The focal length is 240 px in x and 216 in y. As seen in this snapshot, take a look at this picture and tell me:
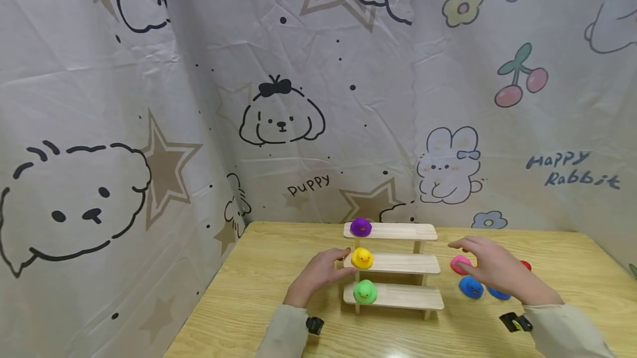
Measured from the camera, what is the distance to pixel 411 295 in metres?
0.515

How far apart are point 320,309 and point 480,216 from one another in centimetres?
53.7

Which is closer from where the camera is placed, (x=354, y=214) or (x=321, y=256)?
(x=321, y=256)

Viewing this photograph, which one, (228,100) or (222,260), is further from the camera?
(222,260)

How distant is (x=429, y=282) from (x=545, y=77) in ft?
1.839

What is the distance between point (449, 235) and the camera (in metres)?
0.721

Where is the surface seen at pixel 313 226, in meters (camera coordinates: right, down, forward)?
(-0.018, 0.174, 0.819)

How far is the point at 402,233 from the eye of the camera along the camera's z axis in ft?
1.766

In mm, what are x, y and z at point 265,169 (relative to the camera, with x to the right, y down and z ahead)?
(-163, -35, 747)

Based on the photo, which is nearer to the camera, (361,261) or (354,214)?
(361,261)

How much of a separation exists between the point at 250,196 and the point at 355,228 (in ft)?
1.388

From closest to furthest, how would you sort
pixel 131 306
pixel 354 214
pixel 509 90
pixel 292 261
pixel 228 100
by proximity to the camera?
pixel 131 306 < pixel 509 90 < pixel 228 100 < pixel 292 261 < pixel 354 214

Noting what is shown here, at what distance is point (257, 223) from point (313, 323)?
1.569 feet

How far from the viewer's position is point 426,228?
547mm

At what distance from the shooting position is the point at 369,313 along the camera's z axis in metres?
0.530

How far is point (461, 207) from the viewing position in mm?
714

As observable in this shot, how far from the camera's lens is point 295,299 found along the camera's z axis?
17.45 inches

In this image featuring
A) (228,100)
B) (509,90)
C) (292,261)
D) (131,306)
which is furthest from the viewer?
(292,261)

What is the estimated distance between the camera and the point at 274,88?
60.4 centimetres

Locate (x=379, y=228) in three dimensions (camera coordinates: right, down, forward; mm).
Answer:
(139, 125, 560)

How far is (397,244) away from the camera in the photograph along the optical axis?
0.691m

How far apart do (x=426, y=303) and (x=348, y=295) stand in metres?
0.156

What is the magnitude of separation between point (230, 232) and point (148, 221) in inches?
11.99
